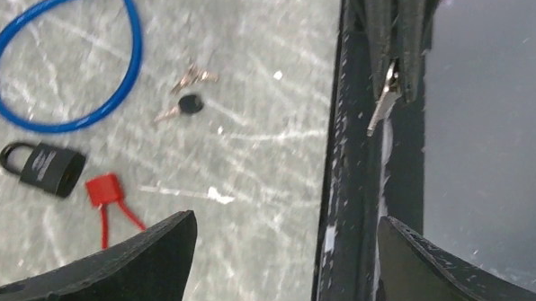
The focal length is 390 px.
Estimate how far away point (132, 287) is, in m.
0.10
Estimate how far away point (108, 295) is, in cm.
8.4
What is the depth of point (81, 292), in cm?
7.5
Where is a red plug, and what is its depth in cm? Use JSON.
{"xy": [102, 186], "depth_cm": 43.2}
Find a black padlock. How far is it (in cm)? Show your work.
Location: (52, 168)
Endpoints: (2, 150), (78, 177)
Span in the image = sqrt((78 - 2)**2 + (177 - 150)**2) = 81 px
True span ~ 9.3 cm
Depth = focal length * true span / span in the image = 390 * 9.3 / 81 = 44.8 cm
